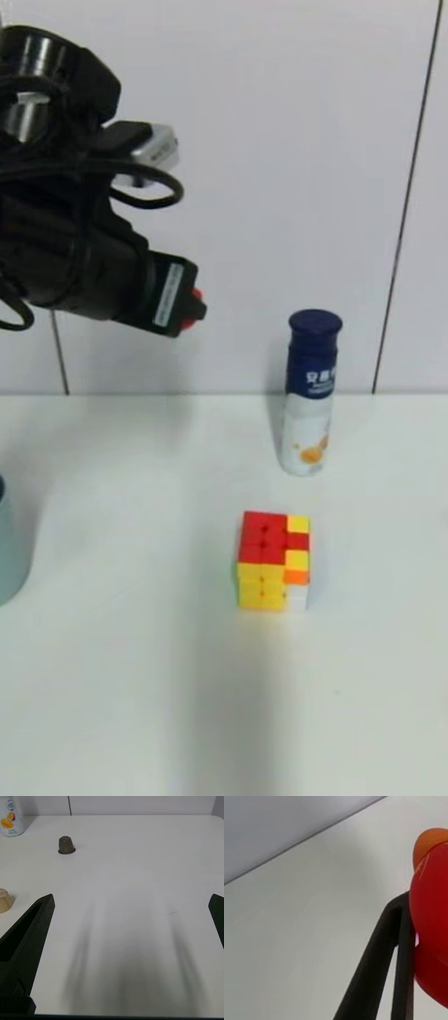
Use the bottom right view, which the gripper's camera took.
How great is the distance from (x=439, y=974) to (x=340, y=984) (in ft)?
0.795

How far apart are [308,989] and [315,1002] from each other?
12 mm

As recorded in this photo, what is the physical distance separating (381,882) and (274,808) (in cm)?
9.6

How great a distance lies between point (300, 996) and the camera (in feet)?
1.138

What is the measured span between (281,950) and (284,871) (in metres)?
0.067

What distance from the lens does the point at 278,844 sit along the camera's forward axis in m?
0.383

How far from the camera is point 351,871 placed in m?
0.371

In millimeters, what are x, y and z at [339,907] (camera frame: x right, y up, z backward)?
(5, 1, -363)

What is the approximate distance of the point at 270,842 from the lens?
37.7 centimetres

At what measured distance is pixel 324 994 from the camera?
342 millimetres

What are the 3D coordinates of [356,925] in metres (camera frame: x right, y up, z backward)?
(0.017, -0.014, -0.354)

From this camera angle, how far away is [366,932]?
1.147ft

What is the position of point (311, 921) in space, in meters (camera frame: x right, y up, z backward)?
(-0.017, -0.011, -0.365)

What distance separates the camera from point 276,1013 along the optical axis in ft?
1.139

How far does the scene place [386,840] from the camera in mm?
372

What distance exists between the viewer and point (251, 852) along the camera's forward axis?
0.377 meters

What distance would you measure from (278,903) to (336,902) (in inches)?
1.85
